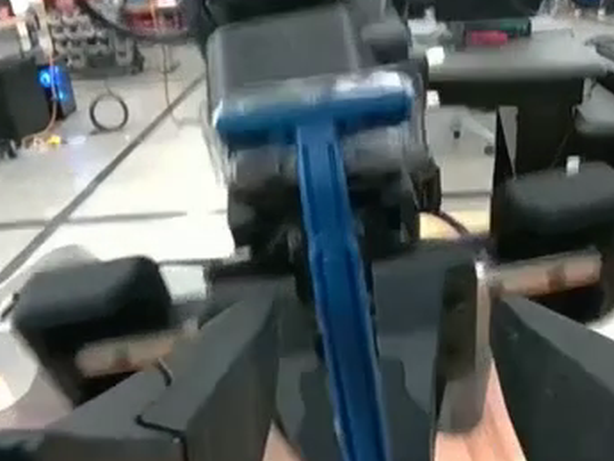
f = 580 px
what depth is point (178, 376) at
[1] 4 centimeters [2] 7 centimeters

[2]

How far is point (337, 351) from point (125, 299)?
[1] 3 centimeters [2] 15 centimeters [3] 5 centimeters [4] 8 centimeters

[4]

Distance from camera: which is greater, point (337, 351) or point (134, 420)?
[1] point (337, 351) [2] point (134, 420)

[1]

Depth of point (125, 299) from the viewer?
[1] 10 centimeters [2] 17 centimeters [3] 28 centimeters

[2]

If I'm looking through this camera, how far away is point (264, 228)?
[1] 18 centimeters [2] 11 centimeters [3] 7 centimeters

[1]

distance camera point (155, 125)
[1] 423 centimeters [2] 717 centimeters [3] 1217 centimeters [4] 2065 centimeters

[1]

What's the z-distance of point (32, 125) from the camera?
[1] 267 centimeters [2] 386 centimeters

[2]

